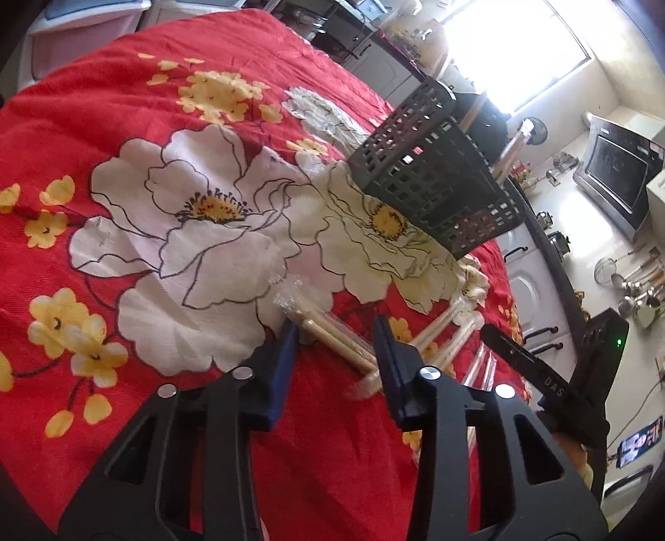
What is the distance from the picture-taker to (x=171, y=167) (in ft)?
0.32

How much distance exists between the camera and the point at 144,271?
8.4cm

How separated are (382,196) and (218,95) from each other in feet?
0.54

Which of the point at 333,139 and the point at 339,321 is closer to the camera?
the point at 339,321

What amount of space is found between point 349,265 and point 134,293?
0.12 meters

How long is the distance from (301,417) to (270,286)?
62mm

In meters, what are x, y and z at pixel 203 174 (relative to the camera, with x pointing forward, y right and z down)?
(0.111, -0.064, -0.046)

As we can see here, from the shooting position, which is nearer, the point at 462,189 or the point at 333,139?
the point at 462,189

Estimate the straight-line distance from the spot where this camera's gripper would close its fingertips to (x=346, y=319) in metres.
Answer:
0.02

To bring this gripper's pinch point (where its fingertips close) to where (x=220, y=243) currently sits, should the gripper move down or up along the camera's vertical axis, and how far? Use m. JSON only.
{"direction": "up", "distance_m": 0.045}

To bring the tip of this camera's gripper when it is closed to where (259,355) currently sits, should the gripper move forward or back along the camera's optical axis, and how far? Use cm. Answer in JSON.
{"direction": "back", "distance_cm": 4.4}

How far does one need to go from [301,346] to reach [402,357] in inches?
1.89

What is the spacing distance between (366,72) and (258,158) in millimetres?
1938

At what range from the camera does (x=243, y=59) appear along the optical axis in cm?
20.2

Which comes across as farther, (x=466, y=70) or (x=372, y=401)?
(x=466, y=70)

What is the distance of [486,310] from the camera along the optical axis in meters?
0.31

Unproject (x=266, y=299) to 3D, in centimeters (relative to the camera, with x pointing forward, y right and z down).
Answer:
(11.6, -3.0, 1.6)

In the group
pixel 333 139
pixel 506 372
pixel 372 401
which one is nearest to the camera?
pixel 372 401

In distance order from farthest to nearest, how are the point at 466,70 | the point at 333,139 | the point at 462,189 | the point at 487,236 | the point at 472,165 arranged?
the point at 466,70 → the point at 487,236 → the point at 333,139 → the point at 462,189 → the point at 472,165

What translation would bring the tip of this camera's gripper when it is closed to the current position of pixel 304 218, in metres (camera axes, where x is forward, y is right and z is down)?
(0.025, -0.016, -0.064)

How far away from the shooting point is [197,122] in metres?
0.11

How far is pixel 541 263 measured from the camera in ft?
2.18

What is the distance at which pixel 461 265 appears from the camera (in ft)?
0.98

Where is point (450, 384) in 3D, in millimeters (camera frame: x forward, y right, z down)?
(68, 37, 37)

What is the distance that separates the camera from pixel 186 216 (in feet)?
0.35

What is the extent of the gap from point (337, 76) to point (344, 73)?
0.09 m

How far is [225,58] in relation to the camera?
183 mm
